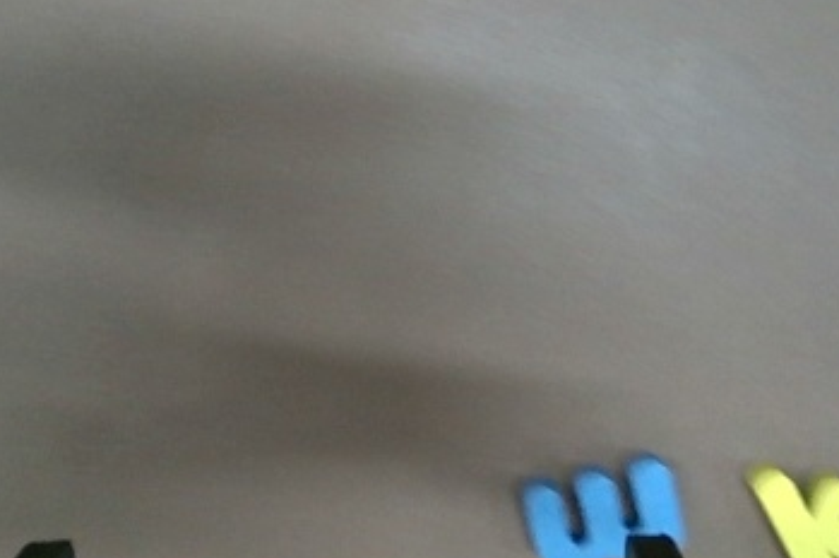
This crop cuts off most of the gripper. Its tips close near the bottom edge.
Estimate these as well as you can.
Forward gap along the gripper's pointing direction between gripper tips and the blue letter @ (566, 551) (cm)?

6.1 cm

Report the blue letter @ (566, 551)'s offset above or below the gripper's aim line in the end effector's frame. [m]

down by 0.031 m

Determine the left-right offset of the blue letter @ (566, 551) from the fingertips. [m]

right by 0.049 m

